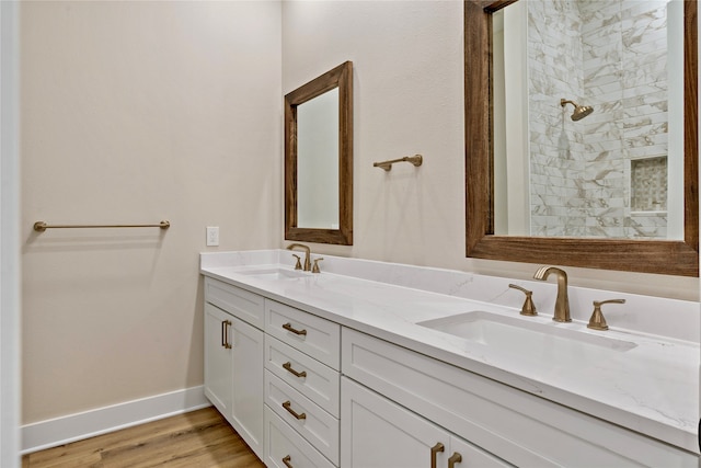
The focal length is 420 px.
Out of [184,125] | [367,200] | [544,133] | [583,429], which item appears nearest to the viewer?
[583,429]

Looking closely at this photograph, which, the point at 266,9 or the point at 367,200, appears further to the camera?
the point at 266,9

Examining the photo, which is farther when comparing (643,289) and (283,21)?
(283,21)

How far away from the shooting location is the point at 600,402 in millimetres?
655

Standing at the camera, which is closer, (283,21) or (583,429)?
(583,429)

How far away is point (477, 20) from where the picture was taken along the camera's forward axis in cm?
149

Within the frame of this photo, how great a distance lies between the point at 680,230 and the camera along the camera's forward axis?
103cm

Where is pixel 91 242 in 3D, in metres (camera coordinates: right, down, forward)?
(-1.31, 0.04, 2.12)

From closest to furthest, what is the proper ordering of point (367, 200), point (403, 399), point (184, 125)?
point (403, 399) < point (367, 200) < point (184, 125)

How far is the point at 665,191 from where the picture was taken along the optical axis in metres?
1.07

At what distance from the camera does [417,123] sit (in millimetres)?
1742

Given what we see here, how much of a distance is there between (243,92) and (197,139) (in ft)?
1.40

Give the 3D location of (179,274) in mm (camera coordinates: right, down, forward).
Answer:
(-971, 230, 2369)

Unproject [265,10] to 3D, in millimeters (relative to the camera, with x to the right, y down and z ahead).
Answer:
(-541, -1423, 2662)

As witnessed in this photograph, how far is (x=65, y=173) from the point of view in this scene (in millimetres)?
2047

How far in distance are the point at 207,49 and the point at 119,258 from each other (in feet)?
4.22

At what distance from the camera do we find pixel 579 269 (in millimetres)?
1226

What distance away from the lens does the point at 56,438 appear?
2.03 meters

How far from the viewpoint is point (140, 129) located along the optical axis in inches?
88.3

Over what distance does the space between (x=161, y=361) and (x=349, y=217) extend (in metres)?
1.33

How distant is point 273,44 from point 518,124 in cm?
187

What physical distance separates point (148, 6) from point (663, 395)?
2.70 metres

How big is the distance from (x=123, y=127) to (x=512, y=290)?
80.8 inches
